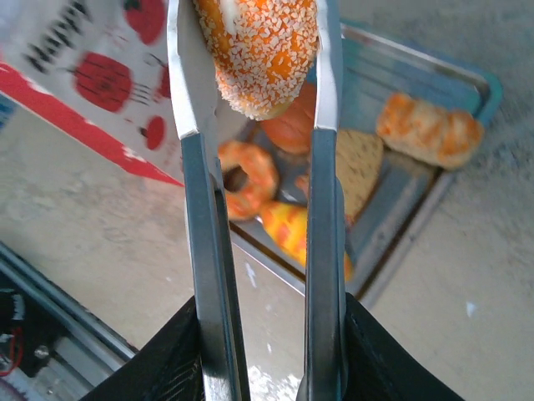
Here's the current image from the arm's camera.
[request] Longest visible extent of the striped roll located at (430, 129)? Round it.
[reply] roughly 4 inches
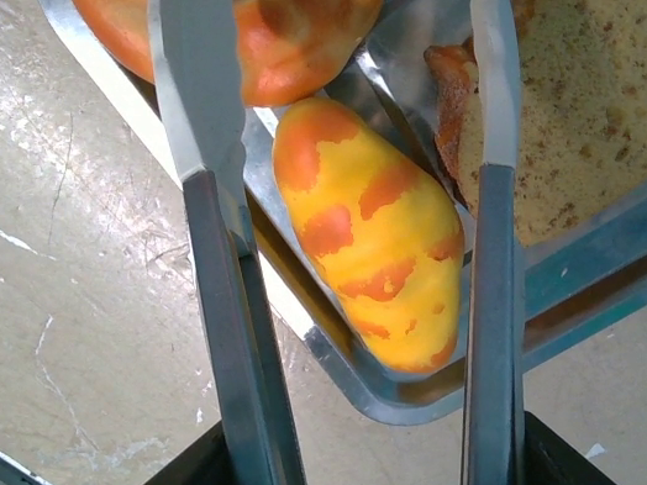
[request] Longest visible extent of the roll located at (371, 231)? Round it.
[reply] roughly 5 inches
